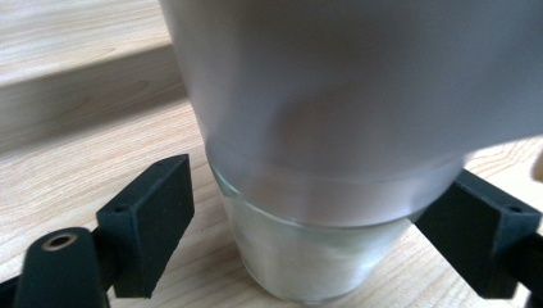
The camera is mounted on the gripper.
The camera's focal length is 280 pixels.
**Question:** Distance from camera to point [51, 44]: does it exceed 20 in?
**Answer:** no

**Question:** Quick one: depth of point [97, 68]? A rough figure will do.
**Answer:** That's 10 in.

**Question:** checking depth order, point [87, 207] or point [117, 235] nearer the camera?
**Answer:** Point [117, 235] sits closer.

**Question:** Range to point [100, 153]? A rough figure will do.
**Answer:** The camera is 8 in from point [100, 153].

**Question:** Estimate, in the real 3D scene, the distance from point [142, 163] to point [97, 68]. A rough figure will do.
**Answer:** About 5 in apart.

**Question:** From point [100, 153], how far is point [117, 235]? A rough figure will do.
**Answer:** About 6 in.

